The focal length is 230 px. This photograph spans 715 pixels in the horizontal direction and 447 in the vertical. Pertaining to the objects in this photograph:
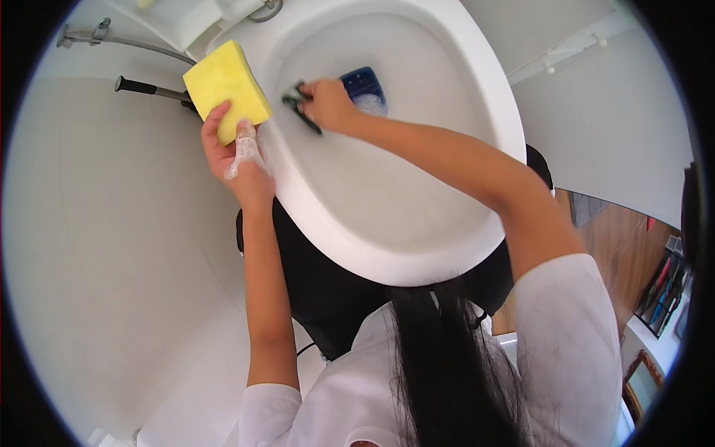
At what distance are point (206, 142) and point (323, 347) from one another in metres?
0.419

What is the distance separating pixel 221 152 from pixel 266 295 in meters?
0.187

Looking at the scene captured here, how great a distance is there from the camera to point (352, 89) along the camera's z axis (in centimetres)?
41.8

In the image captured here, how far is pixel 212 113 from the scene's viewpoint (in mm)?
184

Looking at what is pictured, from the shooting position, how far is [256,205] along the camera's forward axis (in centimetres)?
25.1

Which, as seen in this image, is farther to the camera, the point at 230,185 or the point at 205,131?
the point at 230,185

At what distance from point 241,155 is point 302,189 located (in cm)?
9.4

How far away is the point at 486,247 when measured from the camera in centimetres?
27.0

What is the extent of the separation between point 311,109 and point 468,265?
0.300 metres

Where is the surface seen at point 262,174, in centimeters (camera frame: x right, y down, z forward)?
(-9.6, -4.9, 23.1)

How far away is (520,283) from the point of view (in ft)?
0.439

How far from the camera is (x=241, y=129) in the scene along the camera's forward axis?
0.209 m

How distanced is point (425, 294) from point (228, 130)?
1.046 ft

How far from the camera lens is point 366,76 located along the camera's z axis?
40.4 centimetres

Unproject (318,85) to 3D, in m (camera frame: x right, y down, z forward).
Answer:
(-0.046, -0.187, 0.275)

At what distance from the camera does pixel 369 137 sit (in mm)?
252

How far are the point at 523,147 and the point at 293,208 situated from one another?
0.315 metres

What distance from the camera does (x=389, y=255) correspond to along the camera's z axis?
287mm

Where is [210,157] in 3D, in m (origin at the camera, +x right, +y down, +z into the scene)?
(-0.153, -0.068, 0.208)
